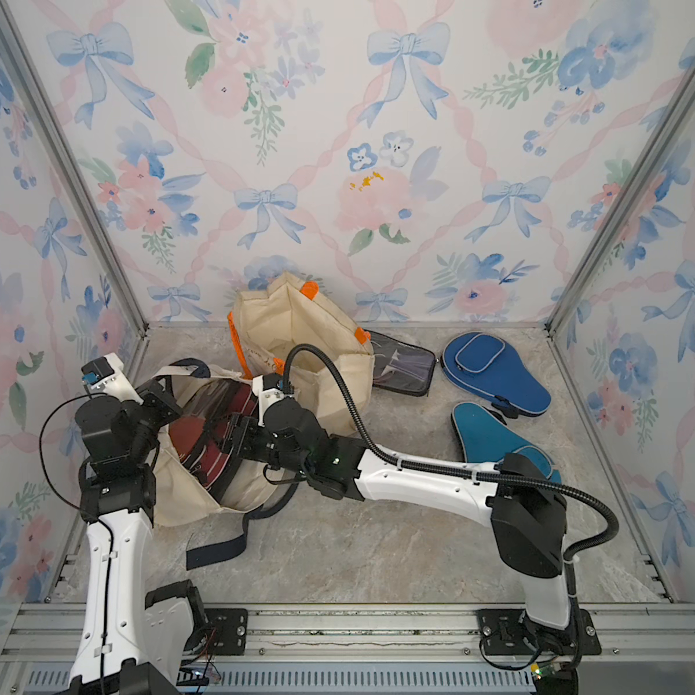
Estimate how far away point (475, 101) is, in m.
0.827
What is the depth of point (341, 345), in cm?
95.4
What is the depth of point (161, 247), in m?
1.077
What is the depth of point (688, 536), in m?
0.813
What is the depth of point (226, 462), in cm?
83.3
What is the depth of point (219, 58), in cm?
77.5
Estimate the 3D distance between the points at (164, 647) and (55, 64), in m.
0.961
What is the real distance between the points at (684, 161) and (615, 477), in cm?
66.7
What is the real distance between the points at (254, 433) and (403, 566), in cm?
41.0
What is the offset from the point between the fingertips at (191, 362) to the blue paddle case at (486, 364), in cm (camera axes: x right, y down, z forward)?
64.0, -0.1, 33.0
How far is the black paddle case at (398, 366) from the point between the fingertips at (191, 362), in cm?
55.1
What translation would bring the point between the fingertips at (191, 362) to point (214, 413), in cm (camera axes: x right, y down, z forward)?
1.0, 10.1, 11.7
